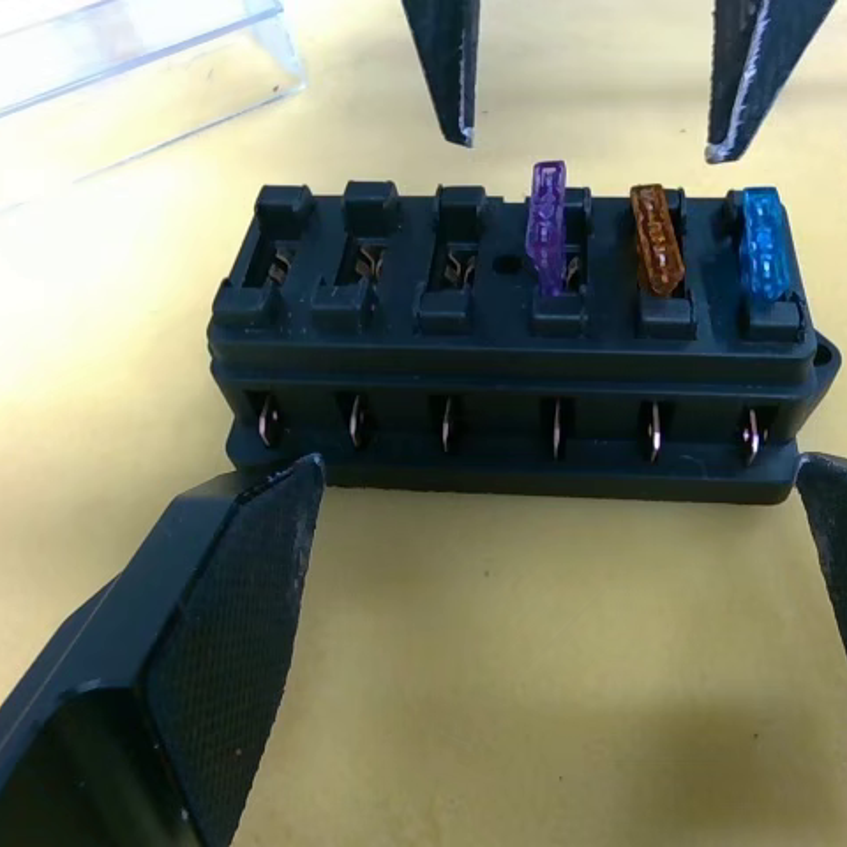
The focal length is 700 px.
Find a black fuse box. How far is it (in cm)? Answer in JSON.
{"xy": [387, 339], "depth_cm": 10.2}
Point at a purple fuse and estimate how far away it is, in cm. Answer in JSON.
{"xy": [549, 177], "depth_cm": 10.8}
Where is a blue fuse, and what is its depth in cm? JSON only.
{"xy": [764, 263], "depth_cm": 9.8}
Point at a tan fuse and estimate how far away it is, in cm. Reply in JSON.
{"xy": [659, 251], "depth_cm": 10.0}
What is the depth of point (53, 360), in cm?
14.2
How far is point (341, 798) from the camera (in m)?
0.094
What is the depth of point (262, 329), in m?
0.104
